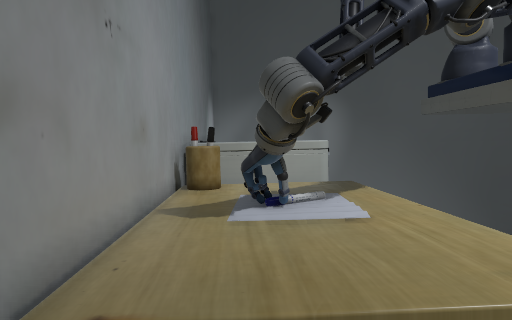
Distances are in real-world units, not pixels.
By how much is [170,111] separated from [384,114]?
223.2 cm

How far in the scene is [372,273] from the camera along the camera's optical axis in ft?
1.144

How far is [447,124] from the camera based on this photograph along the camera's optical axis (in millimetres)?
2926

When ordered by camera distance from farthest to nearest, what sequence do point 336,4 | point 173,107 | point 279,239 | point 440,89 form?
1. point 336,4
2. point 440,89
3. point 173,107
4. point 279,239

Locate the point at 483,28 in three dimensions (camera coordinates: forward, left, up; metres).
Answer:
(1.047, -0.589, 0.340)

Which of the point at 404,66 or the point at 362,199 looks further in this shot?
the point at 404,66

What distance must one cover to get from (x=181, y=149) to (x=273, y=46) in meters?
1.874

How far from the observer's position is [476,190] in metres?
2.958

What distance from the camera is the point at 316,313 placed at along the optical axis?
27.4 cm

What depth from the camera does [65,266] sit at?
1.215 ft

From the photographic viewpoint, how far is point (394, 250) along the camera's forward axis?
418mm

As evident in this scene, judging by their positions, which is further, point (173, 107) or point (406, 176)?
point (406, 176)

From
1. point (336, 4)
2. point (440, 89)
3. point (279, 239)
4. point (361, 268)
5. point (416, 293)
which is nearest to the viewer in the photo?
point (416, 293)

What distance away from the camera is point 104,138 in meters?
0.489

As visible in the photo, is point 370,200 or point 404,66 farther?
point 404,66

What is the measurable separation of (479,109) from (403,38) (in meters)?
0.561

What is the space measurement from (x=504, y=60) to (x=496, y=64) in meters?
0.222

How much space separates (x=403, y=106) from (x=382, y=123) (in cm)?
19.5

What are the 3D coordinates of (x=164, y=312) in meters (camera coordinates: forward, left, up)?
(0.278, 0.063, -0.105)

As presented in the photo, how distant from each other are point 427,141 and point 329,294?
2886 mm

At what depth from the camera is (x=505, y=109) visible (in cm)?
104.1

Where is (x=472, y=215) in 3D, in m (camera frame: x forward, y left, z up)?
(2.965, -1.587, -0.407)

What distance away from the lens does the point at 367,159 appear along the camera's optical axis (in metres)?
2.910
